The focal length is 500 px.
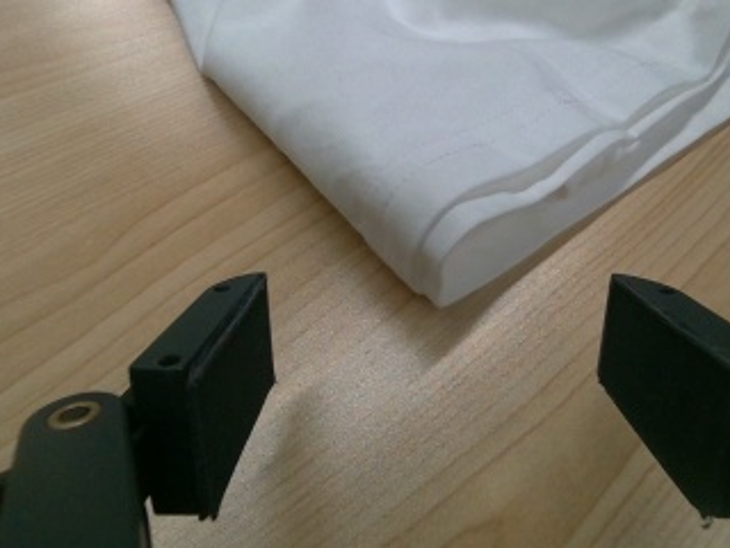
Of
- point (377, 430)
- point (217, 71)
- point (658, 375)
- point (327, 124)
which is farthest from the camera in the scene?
point (217, 71)

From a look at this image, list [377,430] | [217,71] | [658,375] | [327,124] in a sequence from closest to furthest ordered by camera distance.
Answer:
[658,375]
[377,430]
[327,124]
[217,71]

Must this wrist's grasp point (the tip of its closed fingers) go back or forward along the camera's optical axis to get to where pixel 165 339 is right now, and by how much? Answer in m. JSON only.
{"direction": "back", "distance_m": 0.039}

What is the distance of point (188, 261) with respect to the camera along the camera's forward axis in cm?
14.6

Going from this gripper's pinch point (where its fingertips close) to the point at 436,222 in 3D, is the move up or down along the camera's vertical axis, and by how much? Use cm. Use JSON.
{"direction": "up", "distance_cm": 2.0}

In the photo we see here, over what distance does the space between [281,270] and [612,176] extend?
10.5cm

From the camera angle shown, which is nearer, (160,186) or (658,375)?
(658,375)

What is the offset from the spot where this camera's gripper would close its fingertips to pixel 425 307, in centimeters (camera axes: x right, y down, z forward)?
(0.0, 0.2, 2.3)

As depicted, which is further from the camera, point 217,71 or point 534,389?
point 217,71

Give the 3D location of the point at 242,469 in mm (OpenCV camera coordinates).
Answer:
(-28, 45, 117)

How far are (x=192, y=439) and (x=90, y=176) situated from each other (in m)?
0.129

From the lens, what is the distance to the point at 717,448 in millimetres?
63

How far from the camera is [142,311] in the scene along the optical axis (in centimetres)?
13.9

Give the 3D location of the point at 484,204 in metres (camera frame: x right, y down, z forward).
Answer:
(0.030, -0.017, 0.122)

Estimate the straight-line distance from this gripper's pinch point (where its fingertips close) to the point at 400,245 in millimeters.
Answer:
22

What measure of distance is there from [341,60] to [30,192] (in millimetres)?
108

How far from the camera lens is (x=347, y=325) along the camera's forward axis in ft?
0.439

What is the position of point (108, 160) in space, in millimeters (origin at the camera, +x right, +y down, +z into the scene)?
(-84, -37, 168)

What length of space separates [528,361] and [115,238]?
124 millimetres

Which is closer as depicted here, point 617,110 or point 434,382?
point 434,382

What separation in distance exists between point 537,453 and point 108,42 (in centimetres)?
21.5

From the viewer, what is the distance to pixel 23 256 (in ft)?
0.493

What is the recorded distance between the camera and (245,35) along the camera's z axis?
0.582 ft

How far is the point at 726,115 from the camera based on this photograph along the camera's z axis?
0.554 ft

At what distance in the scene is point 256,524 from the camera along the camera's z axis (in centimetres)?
11.0

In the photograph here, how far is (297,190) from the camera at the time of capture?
0.159m
